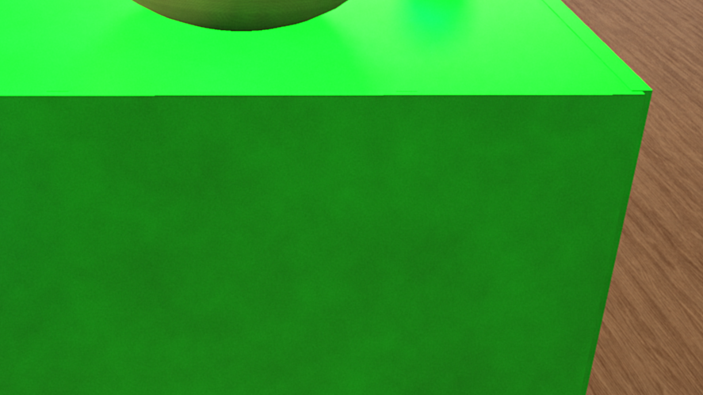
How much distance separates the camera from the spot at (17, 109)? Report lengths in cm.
About 45.9 cm.
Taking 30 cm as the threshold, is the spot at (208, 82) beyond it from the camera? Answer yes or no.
Yes.
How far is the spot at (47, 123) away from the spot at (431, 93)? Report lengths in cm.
About 16.9 cm.
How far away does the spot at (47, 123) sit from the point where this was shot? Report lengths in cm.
About 46.5 cm.
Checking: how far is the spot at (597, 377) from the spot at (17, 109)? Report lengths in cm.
About 239.2 cm.
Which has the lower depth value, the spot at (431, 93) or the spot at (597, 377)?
The spot at (431, 93).
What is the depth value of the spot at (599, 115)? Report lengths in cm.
About 50.9 cm.
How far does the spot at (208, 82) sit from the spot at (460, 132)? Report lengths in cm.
About 11.7 cm.
